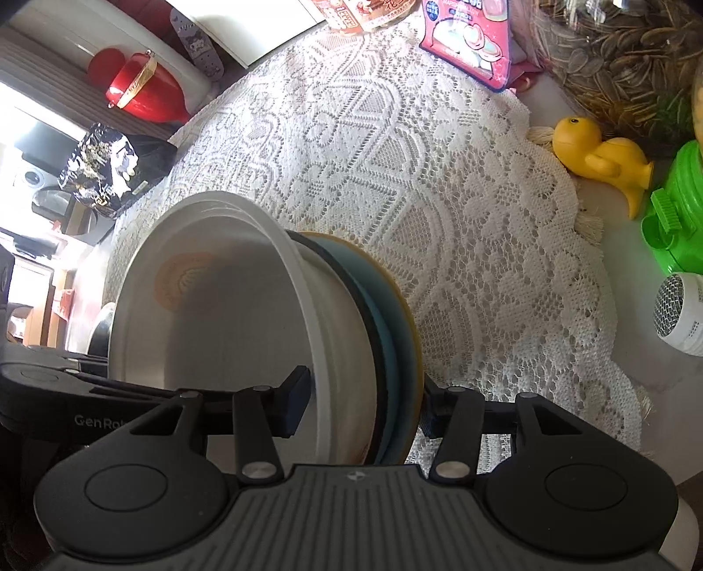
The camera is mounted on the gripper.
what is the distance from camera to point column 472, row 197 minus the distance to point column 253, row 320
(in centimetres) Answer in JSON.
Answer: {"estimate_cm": 3.9}
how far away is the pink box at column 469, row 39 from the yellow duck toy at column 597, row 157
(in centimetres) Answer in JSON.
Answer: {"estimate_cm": 15.1}
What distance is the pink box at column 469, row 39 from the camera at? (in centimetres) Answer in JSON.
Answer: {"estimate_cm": 19.6}
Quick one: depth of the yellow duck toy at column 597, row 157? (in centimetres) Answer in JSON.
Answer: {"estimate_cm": 13.8}
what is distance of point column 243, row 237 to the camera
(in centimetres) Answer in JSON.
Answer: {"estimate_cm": 13.4}
